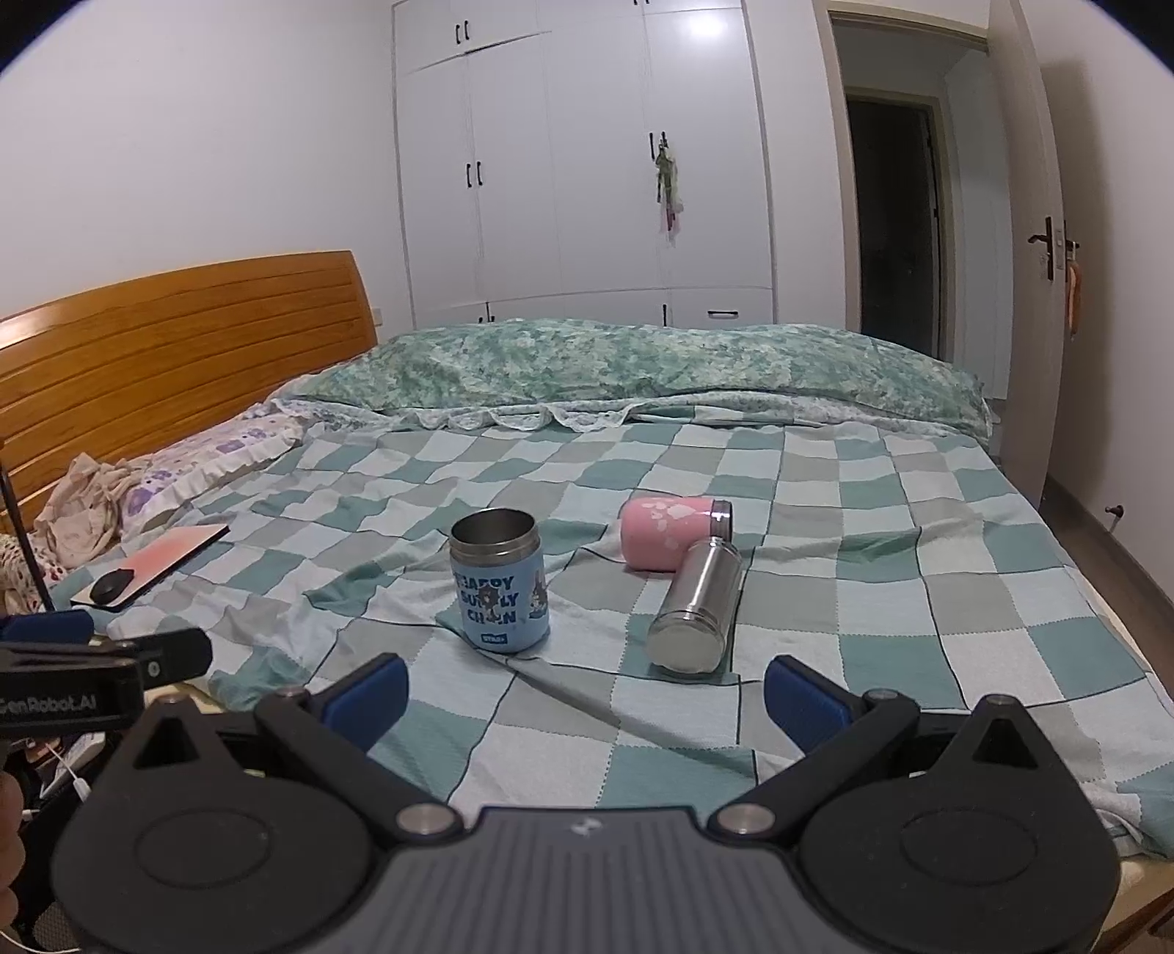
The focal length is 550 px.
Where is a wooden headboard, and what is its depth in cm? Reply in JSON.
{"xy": [144, 392], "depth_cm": 111.1}
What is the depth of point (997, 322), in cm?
237.2
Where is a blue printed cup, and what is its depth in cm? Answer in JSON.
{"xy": [495, 548], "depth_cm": 42.9}
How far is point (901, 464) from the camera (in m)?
0.78
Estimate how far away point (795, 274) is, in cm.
186.3
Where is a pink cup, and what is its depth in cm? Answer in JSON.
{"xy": [658, 528], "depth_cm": 55.3}
